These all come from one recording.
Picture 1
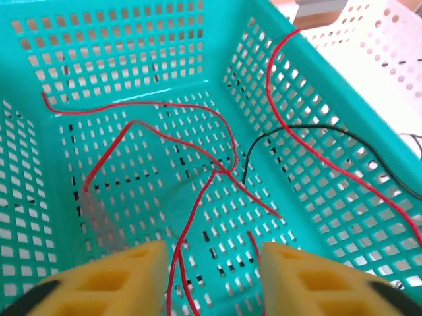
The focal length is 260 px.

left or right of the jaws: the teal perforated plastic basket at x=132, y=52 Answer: Left.
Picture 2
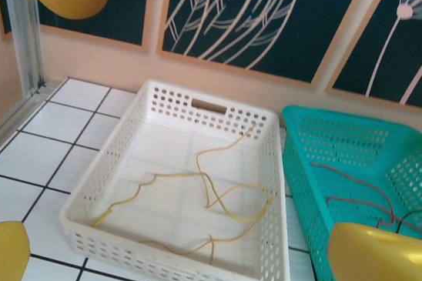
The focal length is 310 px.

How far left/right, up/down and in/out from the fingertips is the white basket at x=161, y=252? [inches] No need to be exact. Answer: Left by 1 inch / down by 7 inches / forward by 6 inches.
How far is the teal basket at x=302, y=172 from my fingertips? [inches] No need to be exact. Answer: ~16 inches.
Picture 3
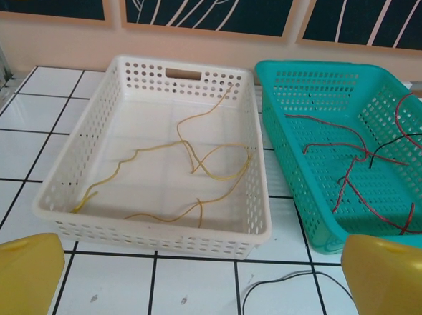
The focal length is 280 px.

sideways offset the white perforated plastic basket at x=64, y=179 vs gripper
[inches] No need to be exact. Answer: Left by 7 inches.
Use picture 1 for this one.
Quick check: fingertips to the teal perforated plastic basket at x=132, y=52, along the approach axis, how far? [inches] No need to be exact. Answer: ~8 inches.
